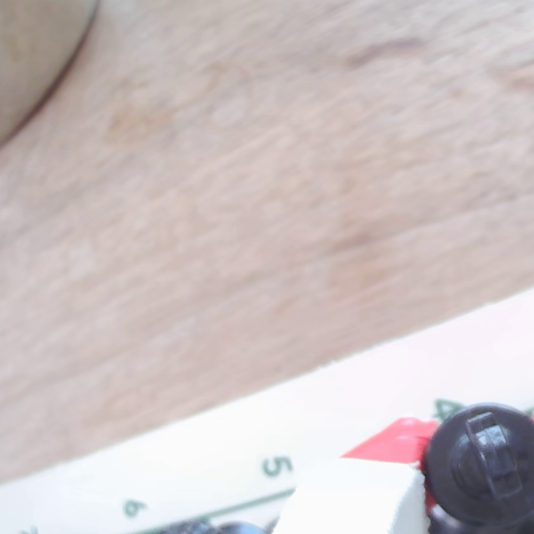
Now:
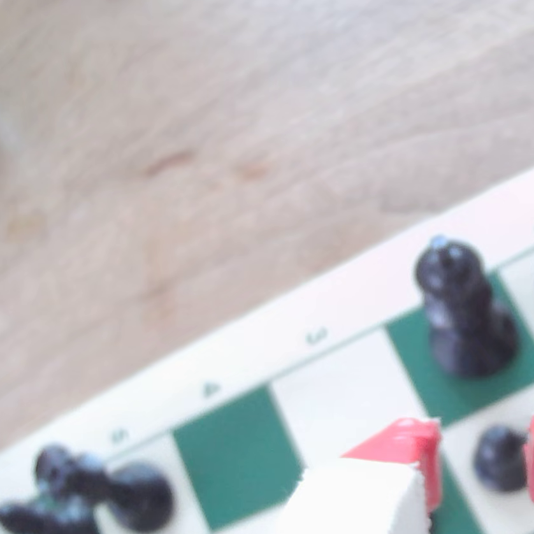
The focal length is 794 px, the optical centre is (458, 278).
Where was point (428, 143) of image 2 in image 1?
out of view
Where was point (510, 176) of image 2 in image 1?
out of view
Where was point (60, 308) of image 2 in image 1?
[189, 248]
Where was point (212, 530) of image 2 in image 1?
out of view
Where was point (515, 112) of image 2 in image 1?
out of view
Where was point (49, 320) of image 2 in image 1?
[168, 264]
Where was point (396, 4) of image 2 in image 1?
out of view
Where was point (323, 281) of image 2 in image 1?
out of view
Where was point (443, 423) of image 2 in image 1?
out of view
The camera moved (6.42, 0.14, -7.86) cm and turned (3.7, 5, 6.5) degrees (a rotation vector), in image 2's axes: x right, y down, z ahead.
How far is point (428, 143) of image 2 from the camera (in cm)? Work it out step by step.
Match in image 1: out of view, so can't triangulate
Depth by eye: about 25.4 cm
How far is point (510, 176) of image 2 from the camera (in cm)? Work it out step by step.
Match in image 1: out of view, so can't triangulate
Depth by eye: about 24.5 cm
